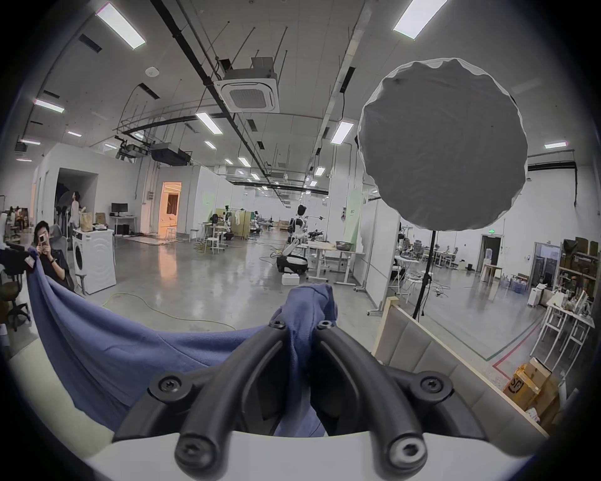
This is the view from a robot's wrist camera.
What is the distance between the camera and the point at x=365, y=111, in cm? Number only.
57.4
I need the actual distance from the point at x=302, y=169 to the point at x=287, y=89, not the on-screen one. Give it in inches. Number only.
142.6
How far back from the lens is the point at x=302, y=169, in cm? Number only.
730.3
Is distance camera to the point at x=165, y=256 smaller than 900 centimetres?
yep
